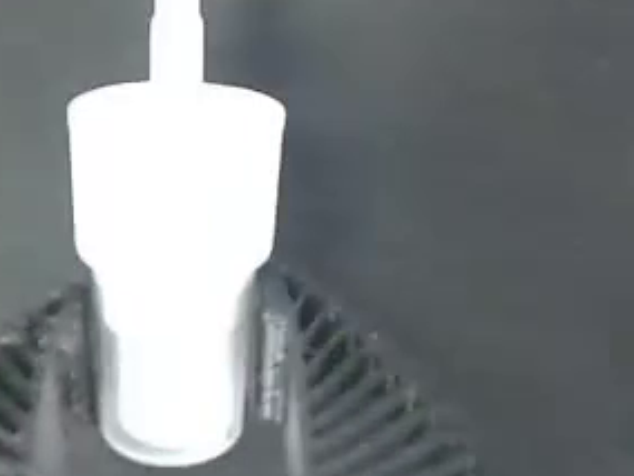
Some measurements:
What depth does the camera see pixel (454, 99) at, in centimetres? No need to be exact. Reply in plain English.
The distance between the lens and pixel (454, 99) is 13 cm.
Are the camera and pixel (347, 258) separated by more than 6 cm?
Yes
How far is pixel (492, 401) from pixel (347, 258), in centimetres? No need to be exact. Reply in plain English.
Measured point to point, pixel (492, 401) and pixel (347, 258) are 3 cm apart.
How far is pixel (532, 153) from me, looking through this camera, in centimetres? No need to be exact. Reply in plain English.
Pixel (532, 153) lies at roughly 14 cm from the camera.
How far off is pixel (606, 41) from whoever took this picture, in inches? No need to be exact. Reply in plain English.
From the viewpoint of this photo, pixel (606, 41) is 5 in away.
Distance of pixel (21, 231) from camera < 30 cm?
Yes
